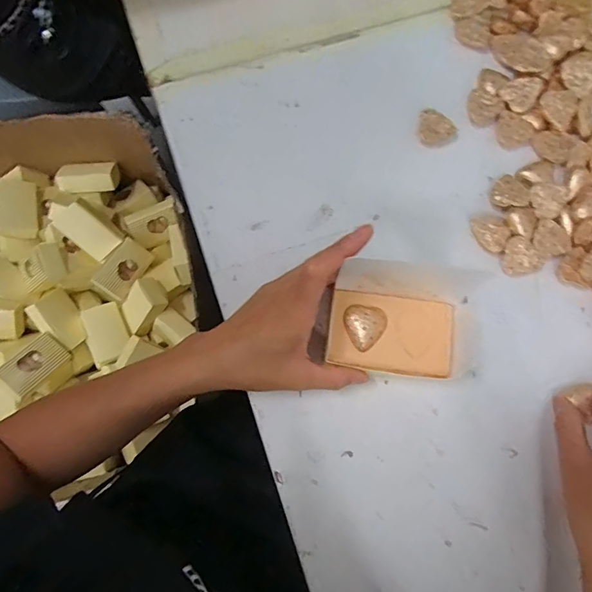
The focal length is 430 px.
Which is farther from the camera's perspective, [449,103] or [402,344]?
[449,103]

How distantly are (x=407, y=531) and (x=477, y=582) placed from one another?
0.206 feet

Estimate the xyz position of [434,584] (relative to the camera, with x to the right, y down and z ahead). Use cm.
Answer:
(10.4, 21.6, 32.4)

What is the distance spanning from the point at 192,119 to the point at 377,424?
0.311 m

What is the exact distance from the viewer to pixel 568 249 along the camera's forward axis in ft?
1.226

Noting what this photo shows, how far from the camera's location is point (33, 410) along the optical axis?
1.188 feet

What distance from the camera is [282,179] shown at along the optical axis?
1.285ft

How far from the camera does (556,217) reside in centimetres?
38.2

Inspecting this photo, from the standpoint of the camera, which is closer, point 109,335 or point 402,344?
point 402,344

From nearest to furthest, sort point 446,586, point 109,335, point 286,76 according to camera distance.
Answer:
point 446,586 → point 286,76 → point 109,335

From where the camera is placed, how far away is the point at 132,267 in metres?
0.773

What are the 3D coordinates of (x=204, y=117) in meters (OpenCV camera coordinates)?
(-0.084, -0.163, 0.396)

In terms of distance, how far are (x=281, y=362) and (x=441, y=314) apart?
13.1 centimetres

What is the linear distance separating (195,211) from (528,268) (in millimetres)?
290

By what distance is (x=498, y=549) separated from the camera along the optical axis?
329 millimetres

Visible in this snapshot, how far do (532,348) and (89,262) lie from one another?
733 millimetres

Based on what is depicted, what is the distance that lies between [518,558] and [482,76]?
419 mm

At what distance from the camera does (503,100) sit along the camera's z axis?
15.73 inches

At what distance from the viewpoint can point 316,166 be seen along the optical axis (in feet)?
1.301

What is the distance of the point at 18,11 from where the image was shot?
59.1cm

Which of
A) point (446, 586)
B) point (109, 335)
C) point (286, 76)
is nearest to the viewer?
point (446, 586)

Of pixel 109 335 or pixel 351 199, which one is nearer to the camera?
pixel 351 199

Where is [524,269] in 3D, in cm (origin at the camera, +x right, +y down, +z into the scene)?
(19.5, -2.2, 36.9)
